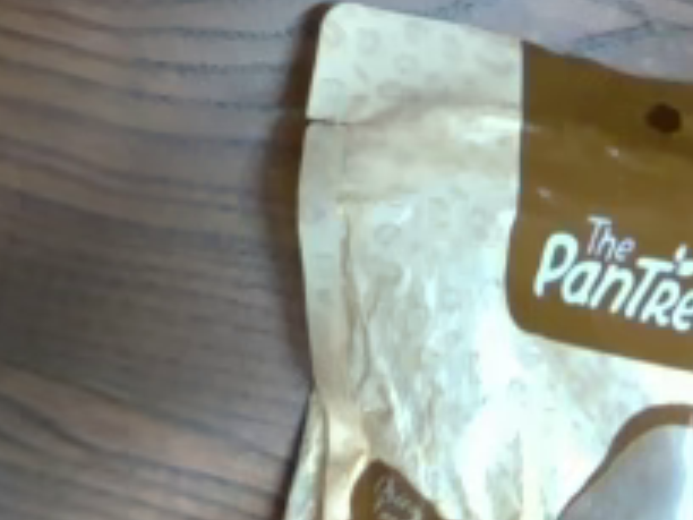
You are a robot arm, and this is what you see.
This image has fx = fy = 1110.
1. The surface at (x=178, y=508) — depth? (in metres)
0.267 m.
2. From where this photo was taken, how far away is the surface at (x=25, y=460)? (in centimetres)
25.8 cm.
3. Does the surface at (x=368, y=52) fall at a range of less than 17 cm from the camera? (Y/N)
N.
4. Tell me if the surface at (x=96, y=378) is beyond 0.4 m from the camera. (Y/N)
N.
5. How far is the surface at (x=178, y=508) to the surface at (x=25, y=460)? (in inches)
1.5 in.
